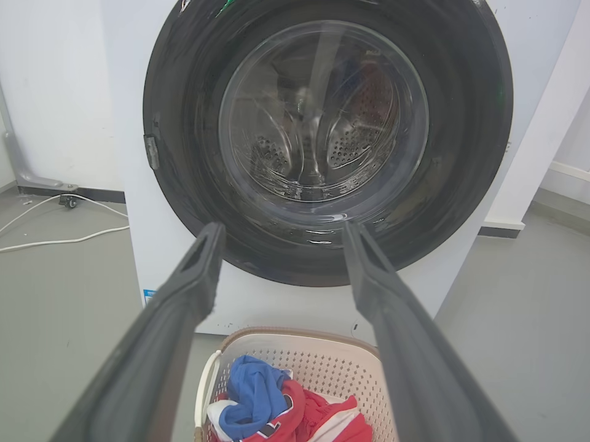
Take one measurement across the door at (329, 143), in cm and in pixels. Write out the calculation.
Physical size ≈ 49.6 cm
Endpoints: (144, 143), (506, 143)
Size in pixels = 506 - 144 = 362 px
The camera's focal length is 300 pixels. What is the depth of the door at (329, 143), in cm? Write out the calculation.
Distance = focal length * physical size / size in pixels = 300 * 49.6 / 362 = 41.1 cm
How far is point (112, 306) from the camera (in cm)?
74.0
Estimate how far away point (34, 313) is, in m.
0.70
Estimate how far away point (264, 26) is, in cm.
37.2
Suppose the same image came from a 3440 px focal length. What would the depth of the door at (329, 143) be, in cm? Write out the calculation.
Distance = focal length * physical size / size in pixels = 3440 * 49.6 / 362 = 471.3 cm
